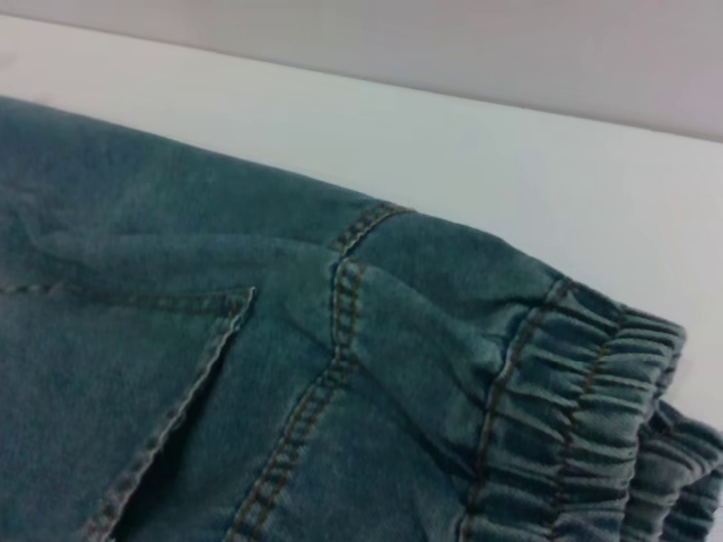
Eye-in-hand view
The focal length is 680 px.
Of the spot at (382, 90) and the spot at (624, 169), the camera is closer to the spot at (624, 169).
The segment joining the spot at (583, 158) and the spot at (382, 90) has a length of 4.5 inches.
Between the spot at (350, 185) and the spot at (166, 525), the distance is 6.7 inches.
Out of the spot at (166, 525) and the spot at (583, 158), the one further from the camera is the spot at (583, 158).
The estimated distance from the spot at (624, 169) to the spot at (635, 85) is 1.5 inches.
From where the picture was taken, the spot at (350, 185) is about 12.9 inches away.
